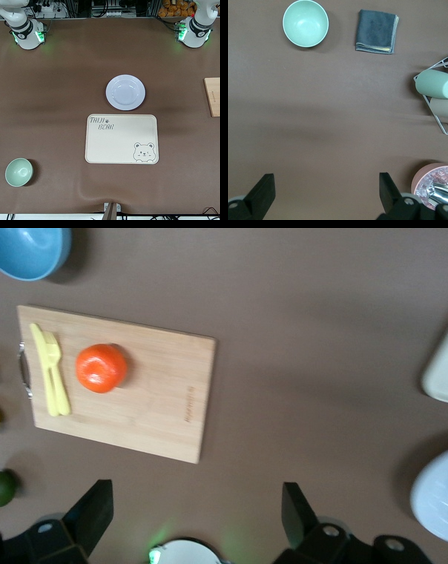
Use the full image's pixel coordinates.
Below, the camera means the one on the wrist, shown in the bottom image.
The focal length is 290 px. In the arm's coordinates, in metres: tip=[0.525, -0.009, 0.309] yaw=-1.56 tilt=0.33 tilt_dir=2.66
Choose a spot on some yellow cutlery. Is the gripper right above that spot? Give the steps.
Yellow cutlery: pixel (54, 369)
Spot straight below the gripper: (240, 354)
Gap right in the picture ≈ -0.322 m
Gap up in the picture ≈ -0.026 m
Picture right, in the arm's axes = (cos(yaw), sin(yaw)) = (cos(-1.56), sin(-1.56)) = (0.011, -1.000)
Picture up, in the arm's axes = (-sin(yaw), cos(yaw)) = (1.000, 0.011)
Move = gap right * picture right + gap up * picture up = -0.322 * (0.011, -1.000) + (-0.026) * (1.000, 0.011) = (-0.030, 0.322) m
Goal = tip + move = (0.525, -0.009) + (-0.030, 0.322) = (0.495, 0.313) m
Distance to move = sqrt((-0.030)^2 + 0.322^2) = 0.323 m
Lined up (within 0.02 m)? 0.323 >= 0.02, so no
